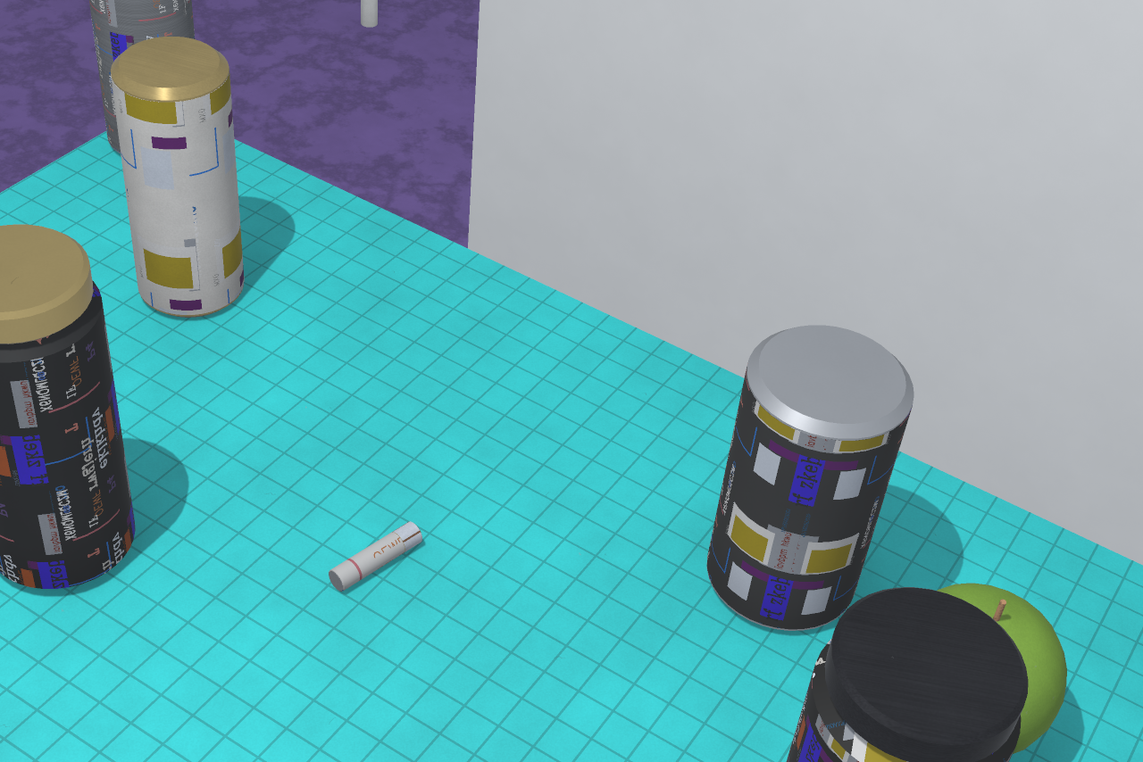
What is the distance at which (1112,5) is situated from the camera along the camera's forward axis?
96.6 centimetres

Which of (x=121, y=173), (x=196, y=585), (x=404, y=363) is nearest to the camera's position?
(x=196, y=585)

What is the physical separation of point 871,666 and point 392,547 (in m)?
0.264

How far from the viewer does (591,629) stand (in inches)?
26.54

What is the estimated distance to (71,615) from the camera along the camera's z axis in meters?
0.657

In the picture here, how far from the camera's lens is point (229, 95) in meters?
0.739

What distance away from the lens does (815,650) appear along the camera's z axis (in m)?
0.675

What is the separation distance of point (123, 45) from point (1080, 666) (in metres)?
0.569

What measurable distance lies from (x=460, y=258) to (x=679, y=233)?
16.86 inches

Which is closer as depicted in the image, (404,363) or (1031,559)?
(1031,559)

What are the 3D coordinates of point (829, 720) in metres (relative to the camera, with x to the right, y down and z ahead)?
(0.079, 0.105, 0.490)

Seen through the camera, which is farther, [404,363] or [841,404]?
[404,363]

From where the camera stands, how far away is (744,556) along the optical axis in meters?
0.660

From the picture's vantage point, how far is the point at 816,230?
3.873 ft

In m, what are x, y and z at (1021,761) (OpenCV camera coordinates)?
(0.181, 0.153, 0.642)

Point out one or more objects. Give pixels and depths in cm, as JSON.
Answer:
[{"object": "can", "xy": [806, 475], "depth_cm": 61.6}]

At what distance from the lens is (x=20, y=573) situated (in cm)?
65.4

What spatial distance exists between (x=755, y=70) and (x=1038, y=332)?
0.892ft
